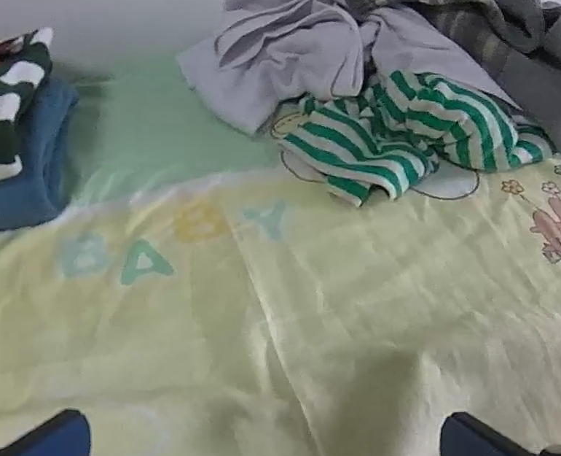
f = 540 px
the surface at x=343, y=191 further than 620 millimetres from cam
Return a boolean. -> False
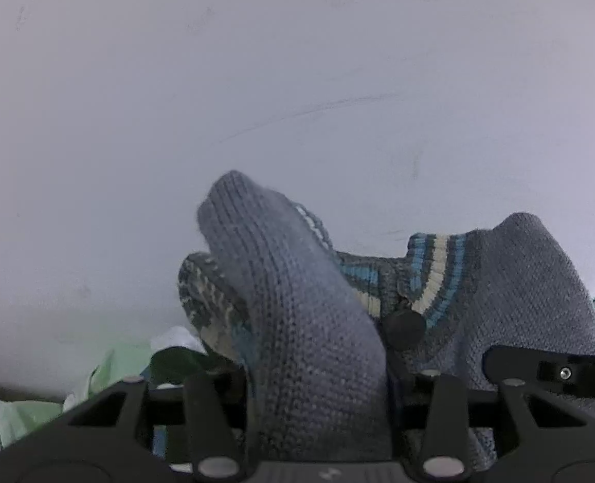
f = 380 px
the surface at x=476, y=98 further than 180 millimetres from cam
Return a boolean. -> True
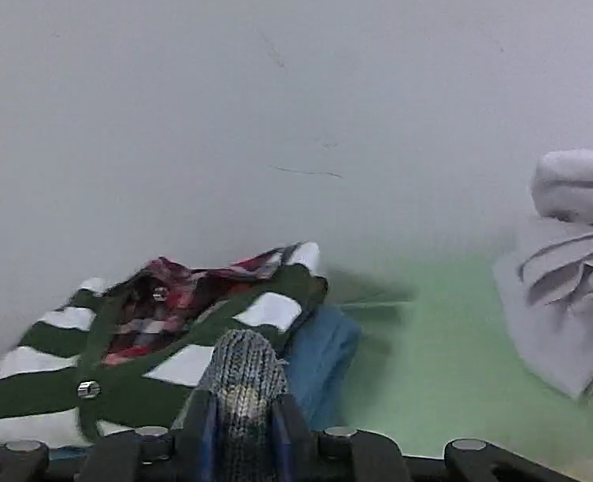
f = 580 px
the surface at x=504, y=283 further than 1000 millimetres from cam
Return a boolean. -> False
